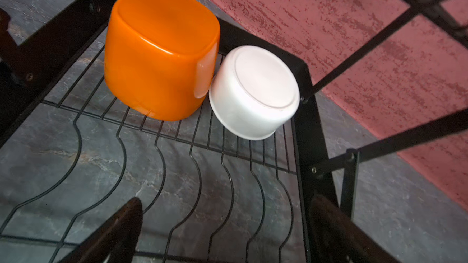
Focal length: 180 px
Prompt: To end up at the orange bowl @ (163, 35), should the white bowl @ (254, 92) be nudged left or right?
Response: left

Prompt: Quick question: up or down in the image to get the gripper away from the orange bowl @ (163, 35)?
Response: down

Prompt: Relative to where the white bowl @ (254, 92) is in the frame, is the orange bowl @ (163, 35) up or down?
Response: up

